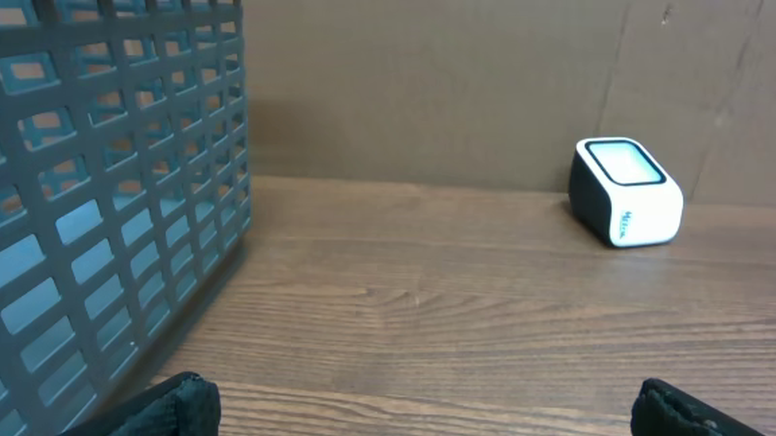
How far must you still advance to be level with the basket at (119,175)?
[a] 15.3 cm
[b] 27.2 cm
a
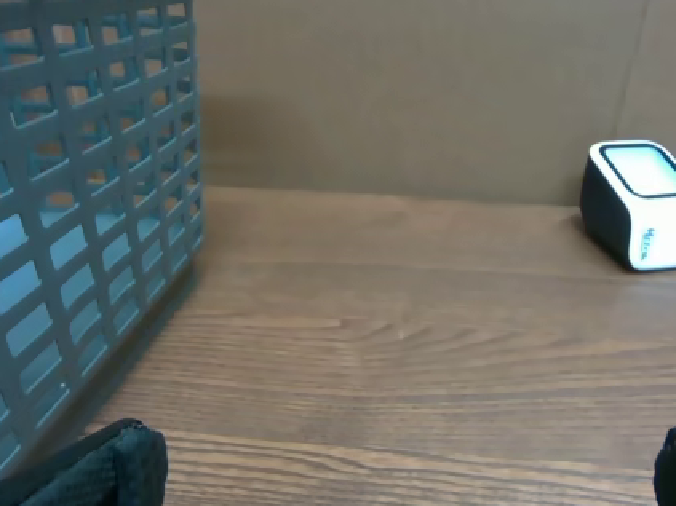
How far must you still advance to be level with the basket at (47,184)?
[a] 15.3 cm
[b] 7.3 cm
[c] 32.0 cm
a
